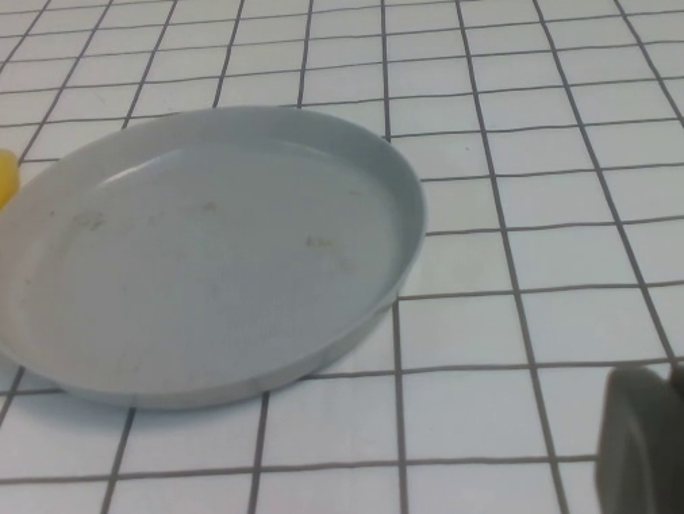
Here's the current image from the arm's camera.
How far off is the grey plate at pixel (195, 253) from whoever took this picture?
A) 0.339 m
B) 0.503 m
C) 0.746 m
A) 0.339 m
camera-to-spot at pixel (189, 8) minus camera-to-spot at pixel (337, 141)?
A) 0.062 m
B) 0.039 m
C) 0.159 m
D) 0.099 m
C) 0.159 m
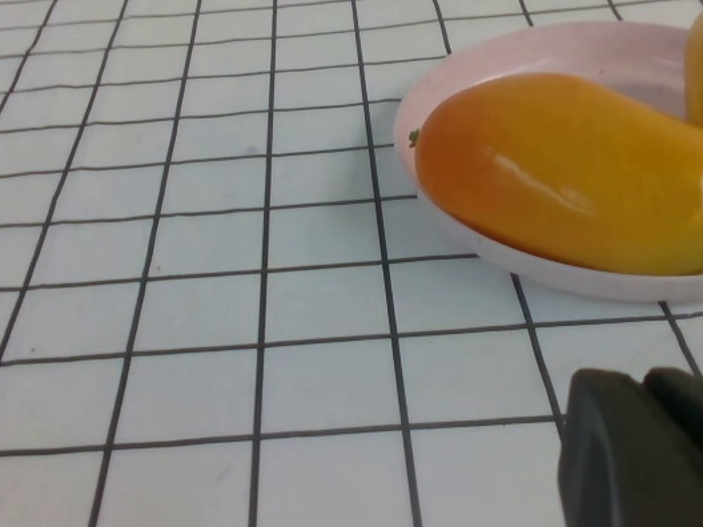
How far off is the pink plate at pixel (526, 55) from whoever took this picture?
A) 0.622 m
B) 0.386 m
B) 0.386 m
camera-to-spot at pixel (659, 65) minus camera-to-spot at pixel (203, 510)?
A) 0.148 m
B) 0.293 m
A) 0.148 m
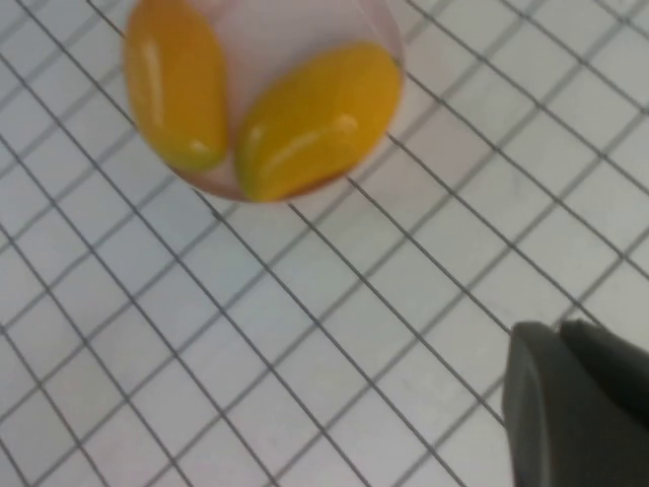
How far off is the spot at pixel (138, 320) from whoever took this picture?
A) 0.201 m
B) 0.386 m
B) 0.386 m
